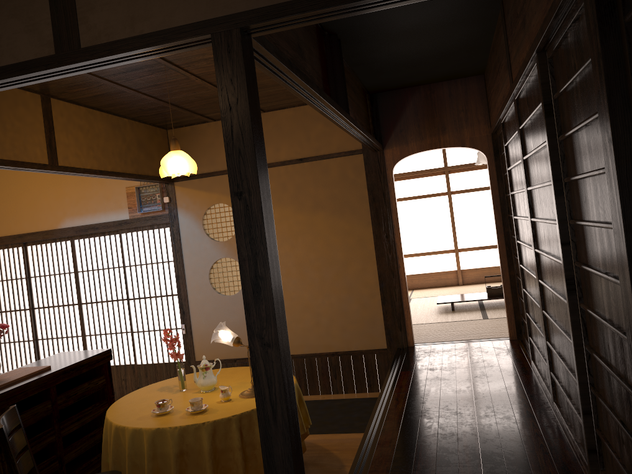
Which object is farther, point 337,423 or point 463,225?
point 463,225

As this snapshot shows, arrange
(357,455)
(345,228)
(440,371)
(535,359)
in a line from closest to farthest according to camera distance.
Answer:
(357,455), (535,359), (440,371), (345,228)

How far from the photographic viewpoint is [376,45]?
3.98 metres

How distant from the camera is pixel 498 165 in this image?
5291 millimetres

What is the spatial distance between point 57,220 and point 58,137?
7.96 feet

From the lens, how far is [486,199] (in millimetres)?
13448

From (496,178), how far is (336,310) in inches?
81.9

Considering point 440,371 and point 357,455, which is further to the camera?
point 440,371

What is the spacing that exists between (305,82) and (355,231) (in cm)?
319

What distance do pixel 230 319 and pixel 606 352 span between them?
437 centimetres

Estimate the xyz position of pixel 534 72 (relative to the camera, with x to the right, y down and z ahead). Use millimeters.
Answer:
(1099, -826, 2749)

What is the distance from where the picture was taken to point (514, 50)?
3.16 metres

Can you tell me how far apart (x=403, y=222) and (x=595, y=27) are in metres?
12.3

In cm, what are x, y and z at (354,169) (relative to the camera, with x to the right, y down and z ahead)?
(40, -69, 564)

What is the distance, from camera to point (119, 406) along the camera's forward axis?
384 centimetres

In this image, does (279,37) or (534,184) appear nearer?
(279,37)

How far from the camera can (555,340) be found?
10.4ft

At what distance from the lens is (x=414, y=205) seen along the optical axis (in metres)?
13.8

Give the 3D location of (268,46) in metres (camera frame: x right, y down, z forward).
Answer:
(-0.18, -0.72, 2.06)

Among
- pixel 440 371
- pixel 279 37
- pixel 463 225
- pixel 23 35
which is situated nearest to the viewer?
pixel 23 35

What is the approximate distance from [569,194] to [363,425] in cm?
303

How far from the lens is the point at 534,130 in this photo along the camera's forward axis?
2.99 metres

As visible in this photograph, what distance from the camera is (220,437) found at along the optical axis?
131 inches
